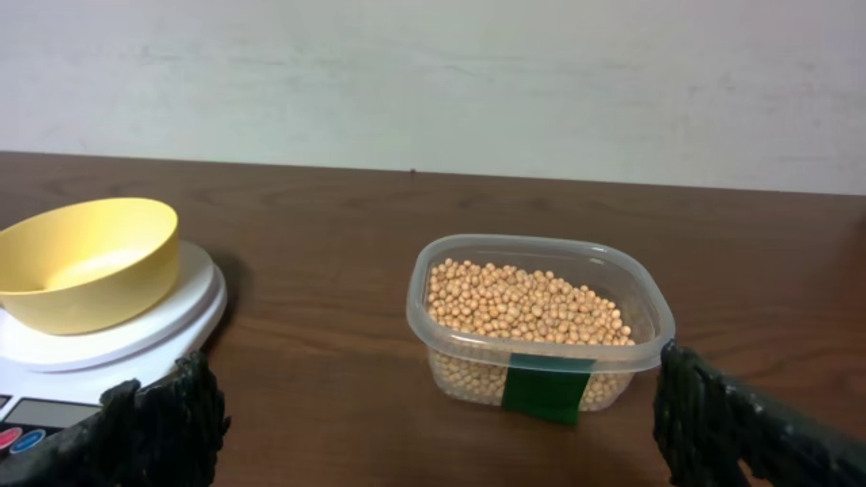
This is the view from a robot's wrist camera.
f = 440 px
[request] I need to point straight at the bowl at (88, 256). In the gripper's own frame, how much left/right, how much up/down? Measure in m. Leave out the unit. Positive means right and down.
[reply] -0.262, 0.078
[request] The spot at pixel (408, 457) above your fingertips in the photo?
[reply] Nope.
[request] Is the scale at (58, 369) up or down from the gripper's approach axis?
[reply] down
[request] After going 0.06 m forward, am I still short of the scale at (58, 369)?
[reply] Yep.
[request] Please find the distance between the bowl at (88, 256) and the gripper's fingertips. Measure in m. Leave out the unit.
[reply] 0.354
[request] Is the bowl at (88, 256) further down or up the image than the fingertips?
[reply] Up.
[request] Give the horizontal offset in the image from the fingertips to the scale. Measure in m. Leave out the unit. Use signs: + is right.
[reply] -0.233
